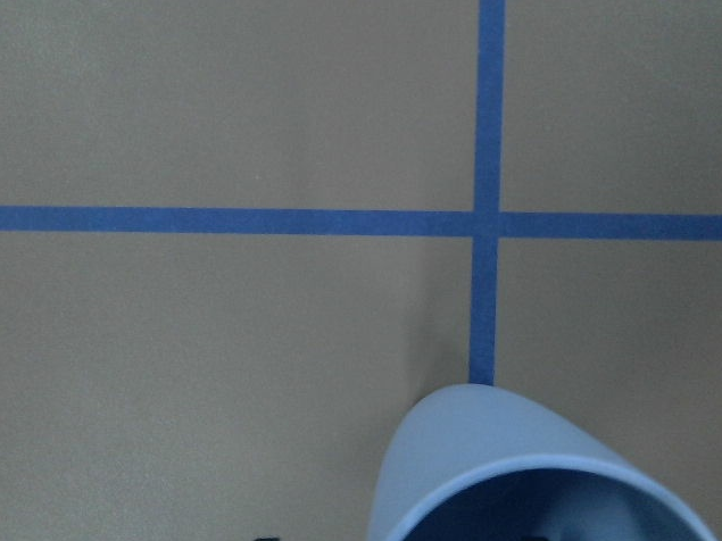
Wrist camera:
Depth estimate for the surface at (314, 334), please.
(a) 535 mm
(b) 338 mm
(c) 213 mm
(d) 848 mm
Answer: (c) 213 mm
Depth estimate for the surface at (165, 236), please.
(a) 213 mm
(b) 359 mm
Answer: (a) 213 mm
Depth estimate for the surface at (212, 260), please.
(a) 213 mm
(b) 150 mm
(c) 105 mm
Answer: (a) 213 mm
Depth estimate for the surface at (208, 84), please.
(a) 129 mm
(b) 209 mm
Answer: (b) 209 mm
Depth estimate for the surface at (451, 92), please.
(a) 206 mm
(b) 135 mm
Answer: (a) 206 mm
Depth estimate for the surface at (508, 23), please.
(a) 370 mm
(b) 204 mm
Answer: (b) 204 mm
